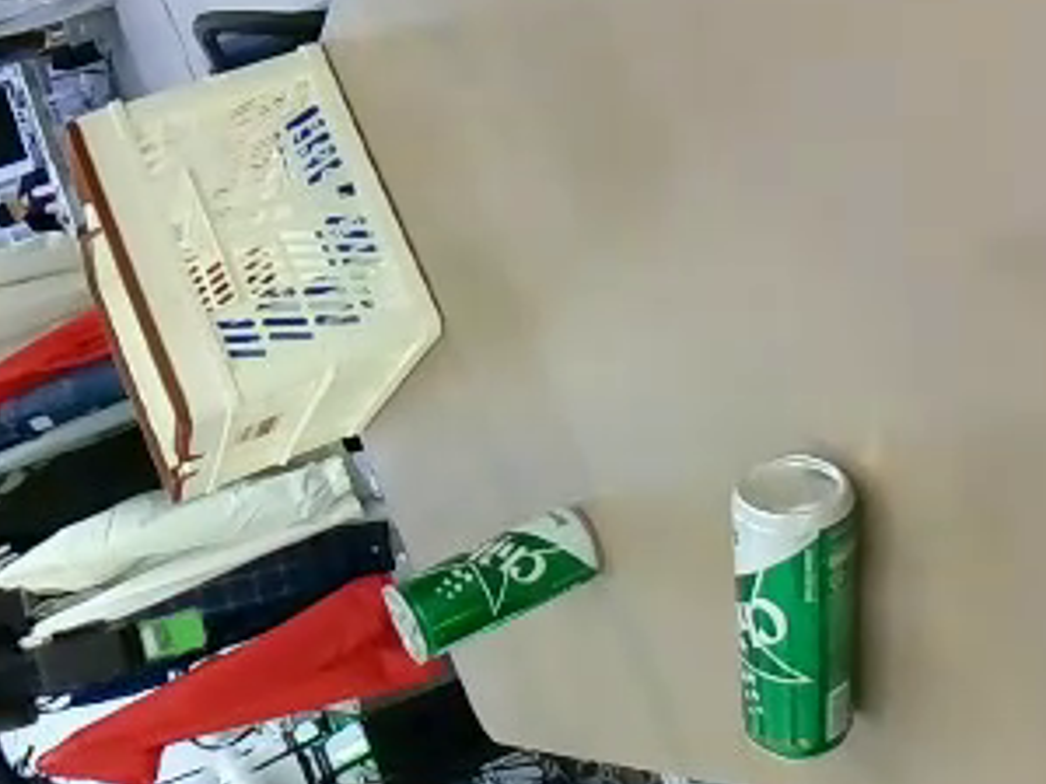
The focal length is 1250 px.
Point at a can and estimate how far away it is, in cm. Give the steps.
Pixel: (792, 505)
Endpoints: (739, 607), (855, 607)
Size in pixels = 855 − 739 = 116 px
Physical size ≈ 5.0 cm
Distance = focal length × physical size / size in pixels = 1250 × 5.0 / 116 = 53.9 cm
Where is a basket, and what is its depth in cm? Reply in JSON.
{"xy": [253, 278], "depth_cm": 87.9}
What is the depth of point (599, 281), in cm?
64.7
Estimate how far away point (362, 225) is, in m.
0.903
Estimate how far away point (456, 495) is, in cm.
104.7
